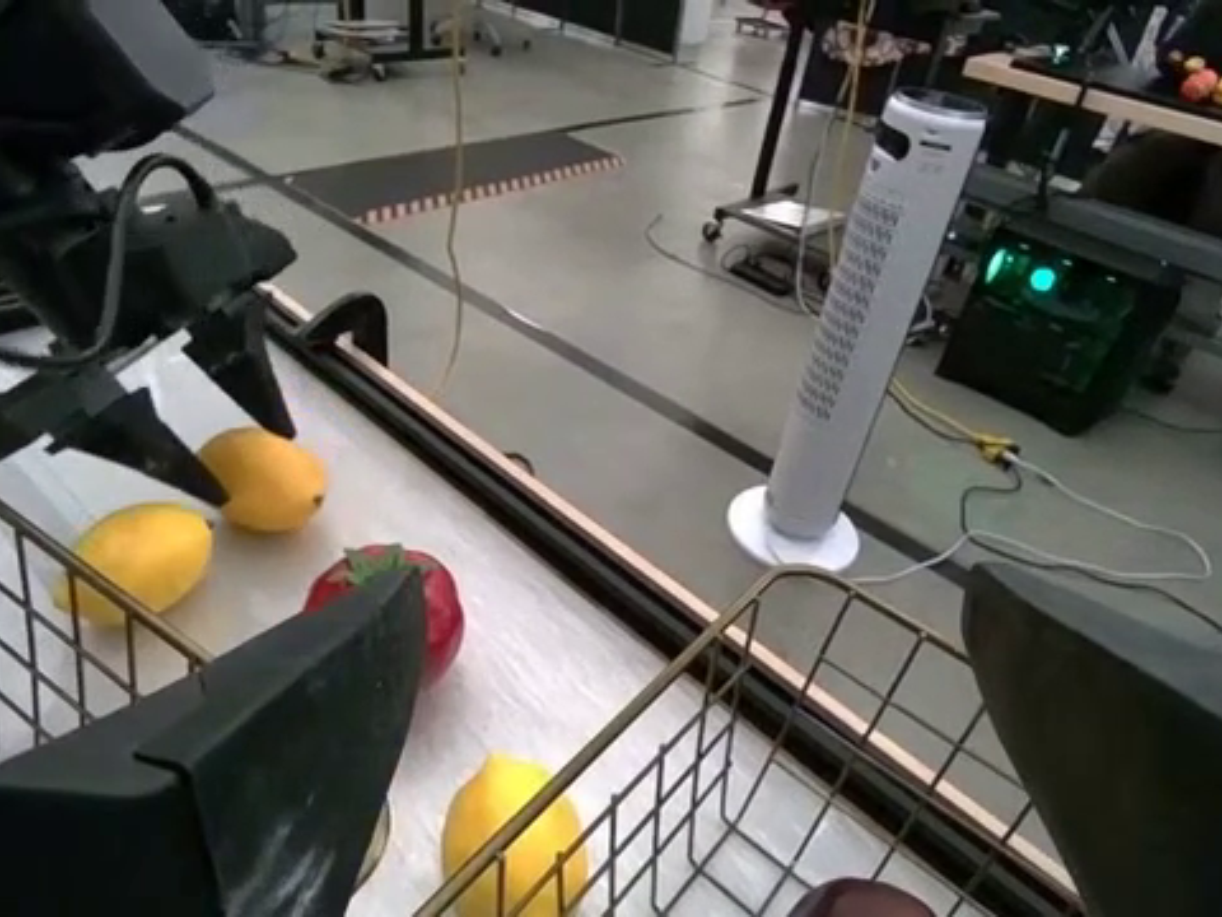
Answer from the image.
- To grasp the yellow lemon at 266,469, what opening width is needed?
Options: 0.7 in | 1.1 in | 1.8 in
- 1.8 in
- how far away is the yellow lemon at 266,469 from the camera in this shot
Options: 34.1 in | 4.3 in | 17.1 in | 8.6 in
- 17.1 in
